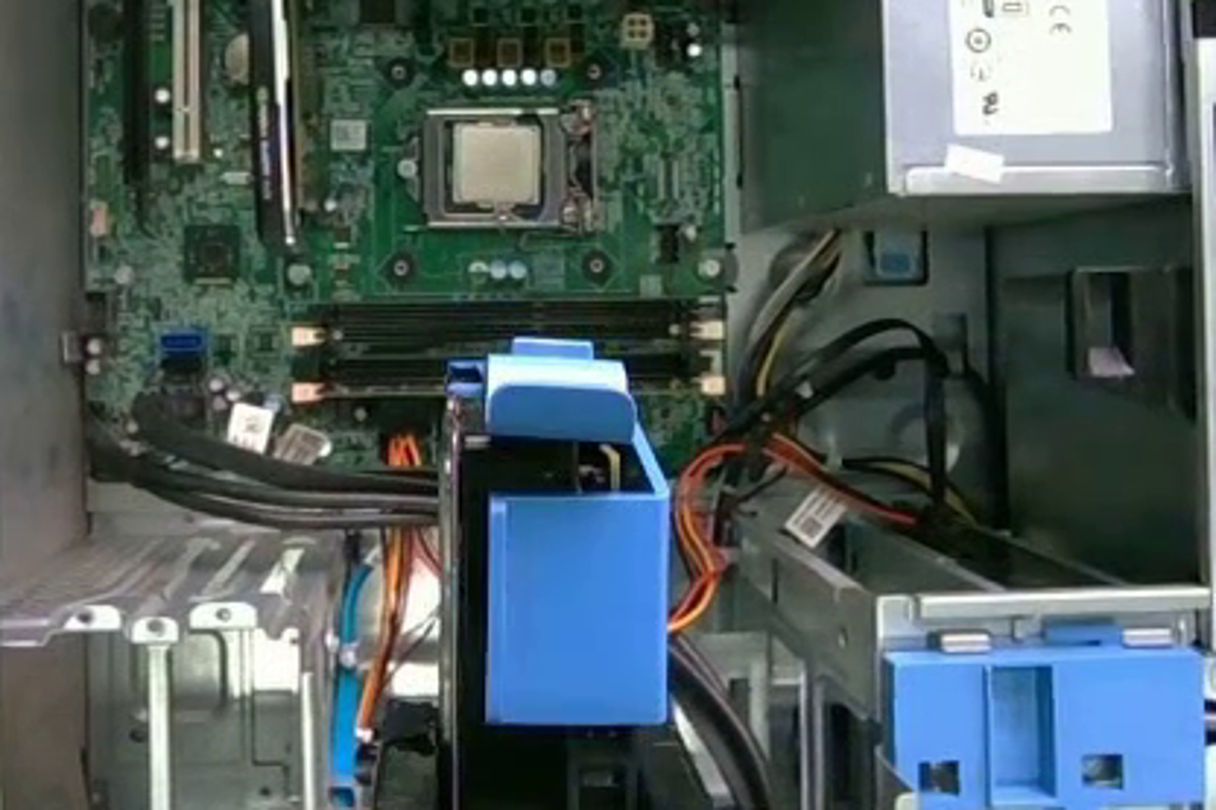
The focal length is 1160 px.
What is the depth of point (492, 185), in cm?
43.5
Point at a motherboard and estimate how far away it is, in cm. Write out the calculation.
Location: (404, 118)
Edge pixels: (90, 153), (724, 148)
Apparent span = sqrt((724 - 90)^2 + (153 - 148)^2) = 634 px
True span ≈ 24.2 cm
Depth = focal length * true span / apparent span = 1160 * 24.2 / 634 = 44.3 cm
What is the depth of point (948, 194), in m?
0.305
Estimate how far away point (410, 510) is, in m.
0.374
